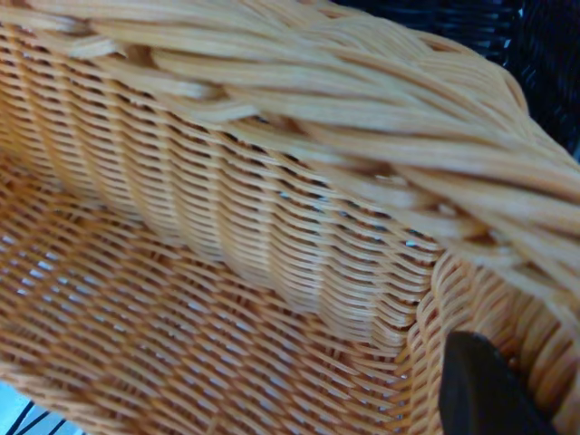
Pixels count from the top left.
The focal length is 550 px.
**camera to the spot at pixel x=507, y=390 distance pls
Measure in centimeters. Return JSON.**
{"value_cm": 10}

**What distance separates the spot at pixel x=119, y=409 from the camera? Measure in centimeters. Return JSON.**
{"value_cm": 20}

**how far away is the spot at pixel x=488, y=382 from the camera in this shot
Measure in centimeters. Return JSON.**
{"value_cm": 10}

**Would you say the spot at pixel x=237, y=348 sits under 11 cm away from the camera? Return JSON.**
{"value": false}

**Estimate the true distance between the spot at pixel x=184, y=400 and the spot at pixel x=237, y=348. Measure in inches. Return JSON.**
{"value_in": 1}

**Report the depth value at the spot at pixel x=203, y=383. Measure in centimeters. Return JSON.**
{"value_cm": 21}

